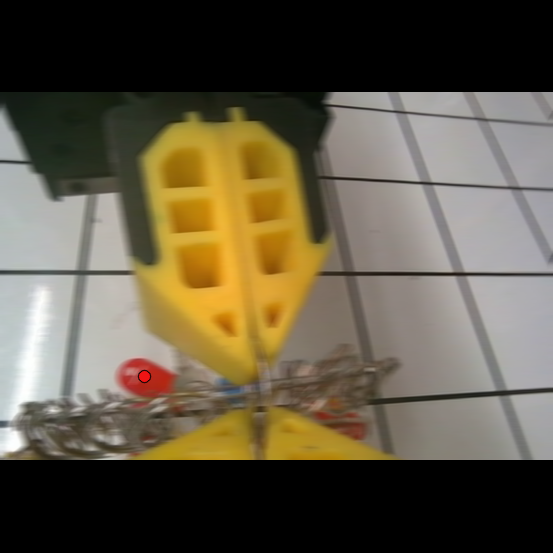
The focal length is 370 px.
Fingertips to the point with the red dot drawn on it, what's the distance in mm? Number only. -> 155
